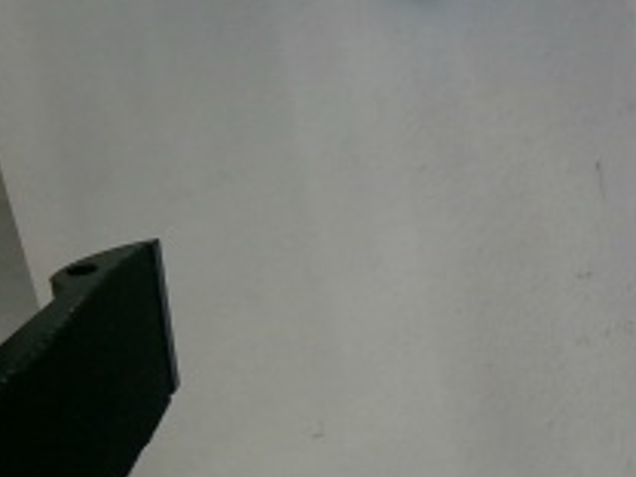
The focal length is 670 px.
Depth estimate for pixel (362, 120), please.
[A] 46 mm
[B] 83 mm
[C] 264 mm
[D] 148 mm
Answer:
[C]
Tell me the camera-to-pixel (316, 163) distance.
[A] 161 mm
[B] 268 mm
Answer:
[B]
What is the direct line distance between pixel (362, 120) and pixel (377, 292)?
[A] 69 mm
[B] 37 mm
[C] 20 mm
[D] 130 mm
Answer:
[A]
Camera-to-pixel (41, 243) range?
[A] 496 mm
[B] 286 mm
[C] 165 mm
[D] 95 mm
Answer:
[B]
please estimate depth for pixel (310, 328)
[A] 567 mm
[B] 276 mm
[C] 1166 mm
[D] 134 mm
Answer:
[B]
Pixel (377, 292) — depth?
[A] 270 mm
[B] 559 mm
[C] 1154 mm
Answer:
[A]
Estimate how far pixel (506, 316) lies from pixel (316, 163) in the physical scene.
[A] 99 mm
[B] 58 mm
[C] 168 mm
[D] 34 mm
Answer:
[A]
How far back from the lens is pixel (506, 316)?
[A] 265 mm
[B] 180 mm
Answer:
[A]
